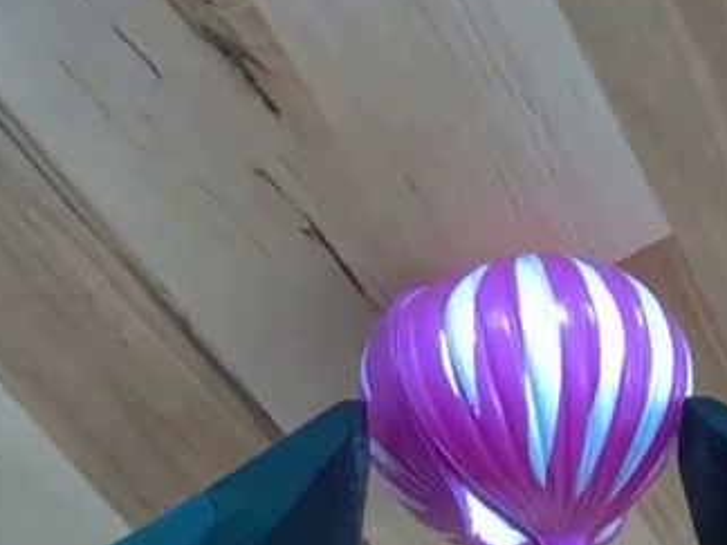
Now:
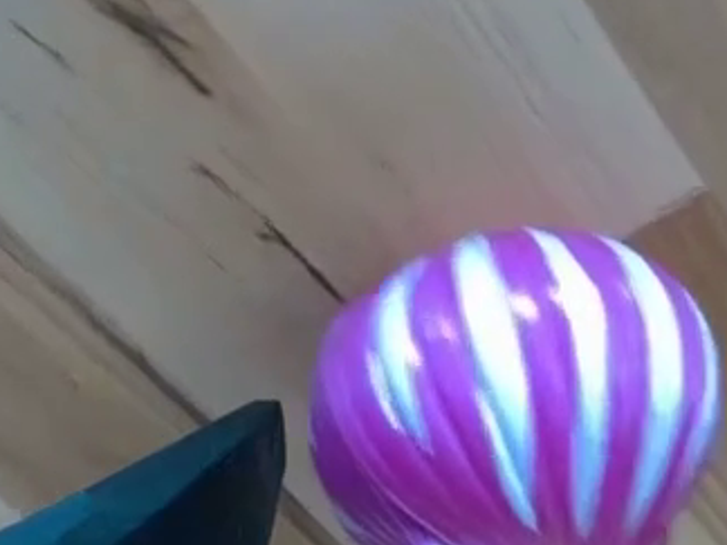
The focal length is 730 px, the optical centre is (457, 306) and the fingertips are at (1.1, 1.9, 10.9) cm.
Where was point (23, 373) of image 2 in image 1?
[80, 327]
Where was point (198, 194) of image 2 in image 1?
[255, 192]
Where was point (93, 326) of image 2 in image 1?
[147, 291]
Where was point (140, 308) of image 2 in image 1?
[191, 280]
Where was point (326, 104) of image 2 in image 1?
[373, 131]
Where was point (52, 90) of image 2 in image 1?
[144, 94]
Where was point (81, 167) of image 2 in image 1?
[159, 159]
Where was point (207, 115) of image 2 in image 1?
[273, 129]
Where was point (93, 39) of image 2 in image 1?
[186, 56]
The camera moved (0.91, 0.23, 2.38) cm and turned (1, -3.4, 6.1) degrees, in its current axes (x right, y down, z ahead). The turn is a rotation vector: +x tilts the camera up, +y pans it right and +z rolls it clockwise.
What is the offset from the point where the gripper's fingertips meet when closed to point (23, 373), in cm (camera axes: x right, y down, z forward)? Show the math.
In image 1: (80, 327)
Lens distortion: small
Corrected for the turn = (80, 327) rotated by (-1, 3.4, -6.1) degrees = (138, 376)
Parallax in x = 138 - 23 = 115 px
Pixels from centre = 138 - 457 = -319 px
Depth = (focal length * move right - pixels from centre * move ahead) / parallax = (730 * 0.91 - (-319) * 2.38) / 115 = (664.3 - (-759.22)) / 115 = 1423.52 / 115 = 12.4 cm
Right of the camera = (x - centre x) * depth / focal length = (23 - 457) * 12.4 / 730 = -7.4 cm
Down from the camera = (y - centre y) * depth / focal length = (373 - 306) * 12.4 / 730 = 1.1 cm
Offset = (right, down, depth) - fingertips = (-7.4, 1.1, 12.4) - (1.1, 1.9, 10.9) = (-8.5, -0.8, 1.5) cm
Between the fingers? no
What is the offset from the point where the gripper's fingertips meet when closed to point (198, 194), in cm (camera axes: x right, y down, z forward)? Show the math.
In image 1: (255, 192)
Lens distortion: small
Corrected for the turn = (255, 192) rotated by (-1, 3.4, -6.1) degrees = (291, 226)
Parallax in x = 291 - 198 = 93 px
Pixels from centre = 291 - 457 = -166 px
Depth = (focal length * move right - pixels from centre * move ahead) / parallax = (730 * 0.91 - (-166) * 2.38) / 93 = (664.3 - (-395.08)) / 93 = 1059.38 / 93 = 11.4 cm
Right of the camera = (x - centre x) * depth / focal length = (198 - 457) * 11.4 / 730 = -4.0 cm
Down from the camera = (y - centre y) * depth / focal length = (194 - 306) * 11.4 / 730 = -1.7 cm
Offset = (right, down, depth) - fingertips = (-4.0, -1.7, 11.4) - (1.1, 1.9, 10.9) = (-5.1, -3.6, 0.5) cm
Between the fingers? no
